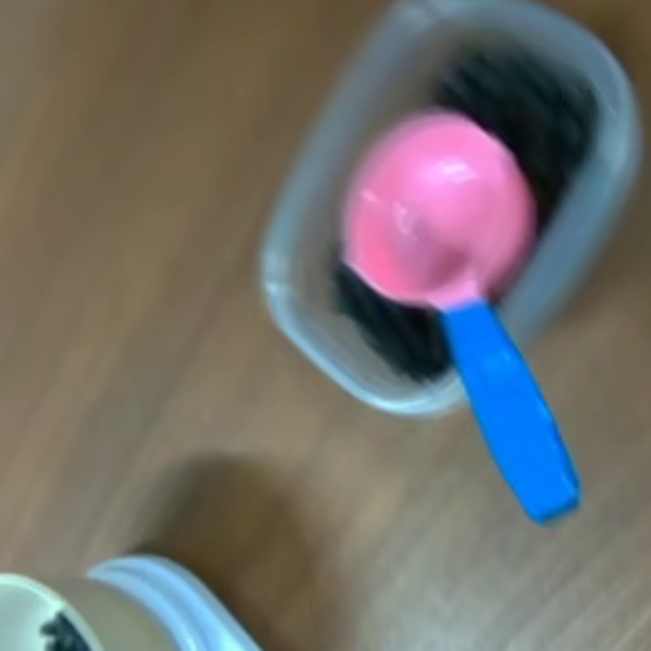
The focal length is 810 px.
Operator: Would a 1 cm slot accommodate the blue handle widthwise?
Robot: no
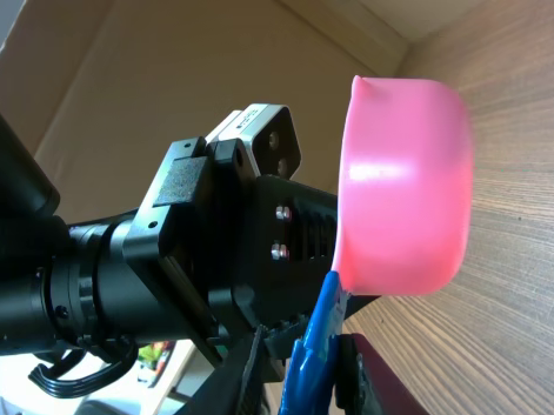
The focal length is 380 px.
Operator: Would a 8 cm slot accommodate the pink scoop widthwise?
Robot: yes
